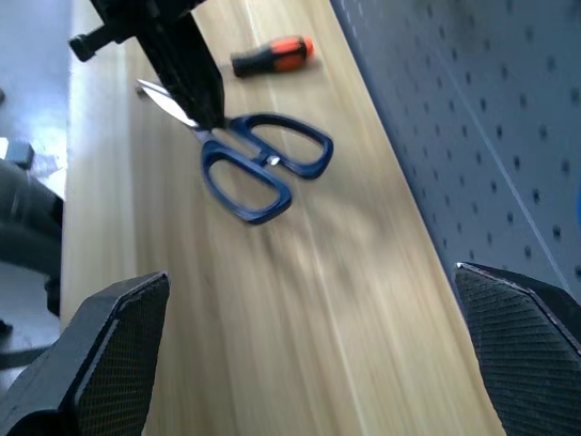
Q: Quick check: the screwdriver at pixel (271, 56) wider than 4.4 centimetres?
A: no
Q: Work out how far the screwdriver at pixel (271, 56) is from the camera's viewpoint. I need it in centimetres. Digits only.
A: 41.5
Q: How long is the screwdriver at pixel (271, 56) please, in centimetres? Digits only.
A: 8.5
